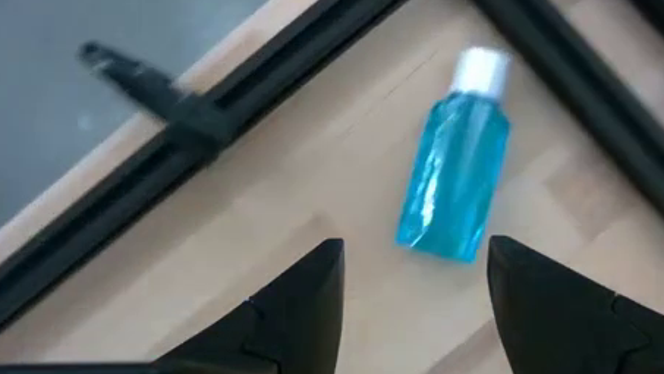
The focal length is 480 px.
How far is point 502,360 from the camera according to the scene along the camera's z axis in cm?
20.8

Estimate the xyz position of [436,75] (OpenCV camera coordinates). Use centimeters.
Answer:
(4.9, -5.2, 22.0)

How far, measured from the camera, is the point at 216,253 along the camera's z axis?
9.37 inches

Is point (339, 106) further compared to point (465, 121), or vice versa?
point (339, 106)

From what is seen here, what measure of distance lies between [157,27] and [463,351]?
91.8cm

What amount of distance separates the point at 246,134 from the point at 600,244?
0.173m

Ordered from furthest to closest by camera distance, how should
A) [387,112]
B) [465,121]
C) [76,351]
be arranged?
[76,351] > [387,112] > [465,121]

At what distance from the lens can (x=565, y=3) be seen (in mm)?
210

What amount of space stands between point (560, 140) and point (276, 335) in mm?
187

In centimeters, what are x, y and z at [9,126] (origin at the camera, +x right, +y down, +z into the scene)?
(-64.5, -12.1, 101.9)

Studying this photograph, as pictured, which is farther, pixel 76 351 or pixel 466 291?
pixel 76 351

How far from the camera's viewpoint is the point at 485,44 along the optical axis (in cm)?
21.7

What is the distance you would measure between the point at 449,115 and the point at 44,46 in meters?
1.055

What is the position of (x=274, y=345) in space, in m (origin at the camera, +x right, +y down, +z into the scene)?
(-0.007, 0.021, 0.063)

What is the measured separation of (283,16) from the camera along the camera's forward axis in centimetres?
23.4

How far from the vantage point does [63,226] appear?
0.240 meters

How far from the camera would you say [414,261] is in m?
0.219

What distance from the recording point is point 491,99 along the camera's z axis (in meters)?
0.204

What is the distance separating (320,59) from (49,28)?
1.010 m

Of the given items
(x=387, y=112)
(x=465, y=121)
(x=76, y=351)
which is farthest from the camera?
(x=76, y=351)

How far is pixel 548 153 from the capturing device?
0.209m

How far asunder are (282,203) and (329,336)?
0.148 m
